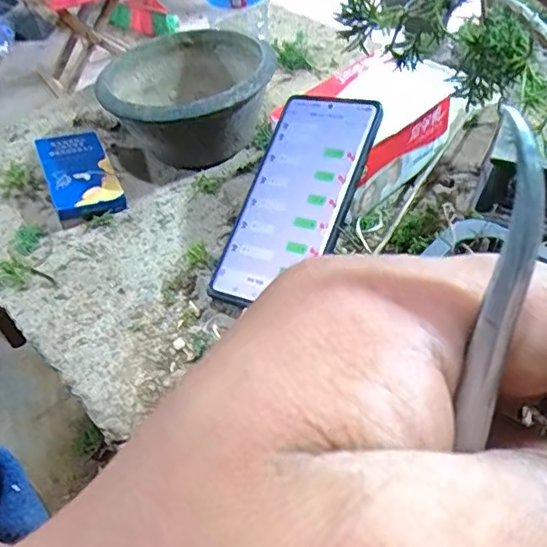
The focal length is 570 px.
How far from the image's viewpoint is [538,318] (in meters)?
0.09

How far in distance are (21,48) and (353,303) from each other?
5.964 feet

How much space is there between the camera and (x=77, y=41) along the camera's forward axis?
1539mm

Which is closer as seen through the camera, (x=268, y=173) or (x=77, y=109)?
(x=268, y=173)

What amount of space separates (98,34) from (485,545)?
5.583 feet

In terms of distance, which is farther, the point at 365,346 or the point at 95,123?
the point at 95,123

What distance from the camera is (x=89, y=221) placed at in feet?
1.53

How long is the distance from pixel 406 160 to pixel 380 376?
394 millimetres

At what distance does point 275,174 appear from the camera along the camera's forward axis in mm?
413

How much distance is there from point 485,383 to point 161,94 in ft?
1.72

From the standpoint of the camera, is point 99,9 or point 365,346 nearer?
point 365,346

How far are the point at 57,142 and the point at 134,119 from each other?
0.09 metres

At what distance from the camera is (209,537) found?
0.06 meters

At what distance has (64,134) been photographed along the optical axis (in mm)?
534

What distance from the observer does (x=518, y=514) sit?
69mm

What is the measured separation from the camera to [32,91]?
5.674ft

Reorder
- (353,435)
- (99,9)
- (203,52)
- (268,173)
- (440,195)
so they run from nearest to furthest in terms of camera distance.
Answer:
(353,435) → (268,173) → (440,195) → (203,52) → (99,9)

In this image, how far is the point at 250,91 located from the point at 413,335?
40.8 cm

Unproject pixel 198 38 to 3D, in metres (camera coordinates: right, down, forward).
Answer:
(-0.068, -0.213, 0.519)

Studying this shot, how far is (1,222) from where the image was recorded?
48.3 cm

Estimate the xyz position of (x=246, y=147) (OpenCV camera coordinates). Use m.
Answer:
(-0.025, -0.113, 0.516)

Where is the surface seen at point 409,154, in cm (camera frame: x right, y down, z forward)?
(10.5, -9.2, 44.4)

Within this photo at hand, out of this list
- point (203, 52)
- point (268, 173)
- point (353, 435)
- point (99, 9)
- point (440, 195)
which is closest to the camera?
point (353, 435)
